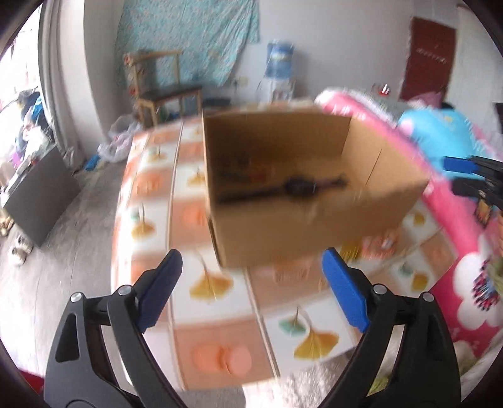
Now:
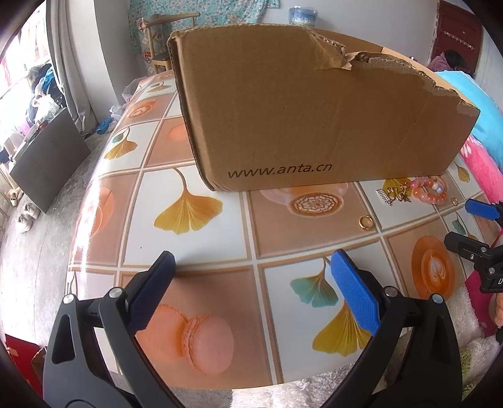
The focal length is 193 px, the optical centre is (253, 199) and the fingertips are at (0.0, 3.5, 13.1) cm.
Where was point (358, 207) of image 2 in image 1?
[318, 275]
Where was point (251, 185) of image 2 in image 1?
[249, 264]
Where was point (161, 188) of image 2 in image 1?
[187, 268]
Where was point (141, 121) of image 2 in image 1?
[152, 200]
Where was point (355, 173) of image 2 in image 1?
[319, 248]
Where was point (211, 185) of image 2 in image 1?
[224, 267]
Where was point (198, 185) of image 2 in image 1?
[214, 266]
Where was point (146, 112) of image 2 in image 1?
[154, 191]
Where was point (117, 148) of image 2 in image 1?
[139, 228]
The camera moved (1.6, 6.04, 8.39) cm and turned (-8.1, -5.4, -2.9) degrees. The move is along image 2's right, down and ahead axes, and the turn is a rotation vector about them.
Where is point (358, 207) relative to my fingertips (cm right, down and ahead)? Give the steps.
Match in image 1: (318, 275)
Lens distortion: too large to triangulate
Depth ≈ 14.0 cm
Right of the camera ≈ 8.6 cm
Down from the camera ≈ 0.7 cm
From the fingertips = (right, down, depth) − fingertips = (8.6, 0.7, 14.0) − (0.0, 3.5, 13.1) = (8.6, -2.8, 0.9) cm
If I closed now, would that point be between the fingertips? no
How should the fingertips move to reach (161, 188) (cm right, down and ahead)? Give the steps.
Match in image 1: (187, 268)
Lens distortion: too large to triangulate
Depth ≈ 15.1 cm
Right of the camera ≈ -7.8 cm
Down from the camera ≈ -0.9 cm
From the fingertips = (right, down, depth) − fingertips = (-7.8, -0.9, 15.1) − (0.0, 3.5, 13.1) = (-7.8, -4.4, 2.0) cm
If I closed now, would that point be between the fingertips? no
